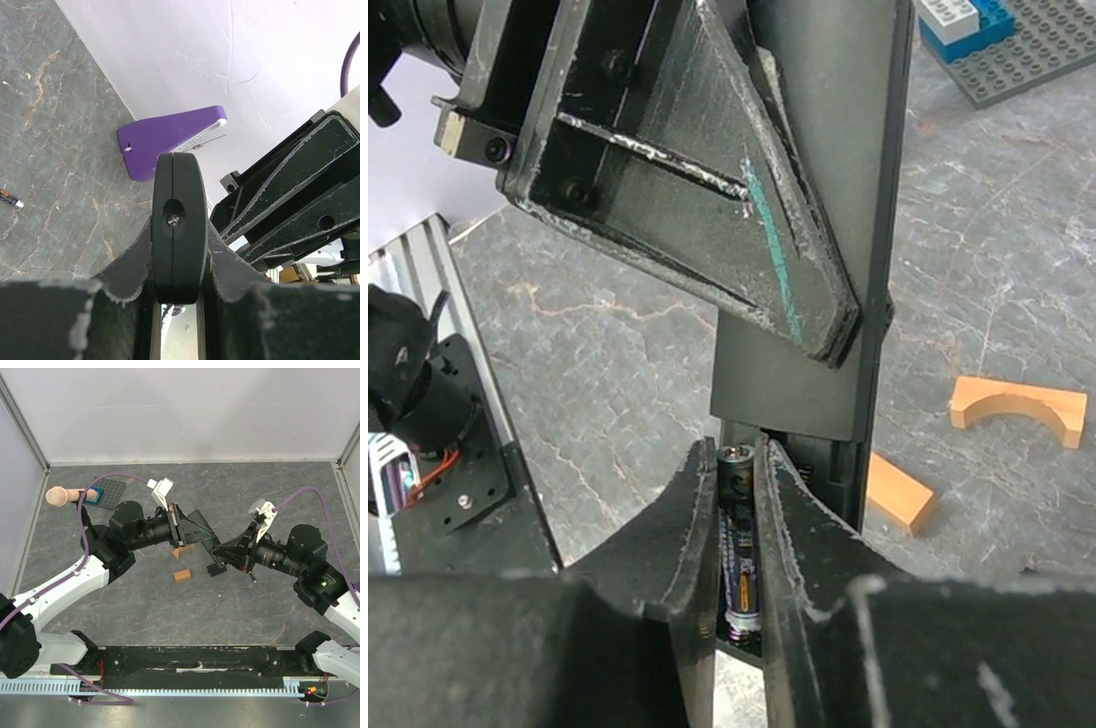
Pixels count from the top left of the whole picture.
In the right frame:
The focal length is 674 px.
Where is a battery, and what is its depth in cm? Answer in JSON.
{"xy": [739, 535], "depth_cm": 13.3}
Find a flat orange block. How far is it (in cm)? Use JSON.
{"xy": [899, 492], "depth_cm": 39.7}
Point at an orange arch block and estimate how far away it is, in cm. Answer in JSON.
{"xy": [1019, 409], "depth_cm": 42.0}
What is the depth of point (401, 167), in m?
0.715
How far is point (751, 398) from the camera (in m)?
0.150
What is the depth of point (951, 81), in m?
0.610
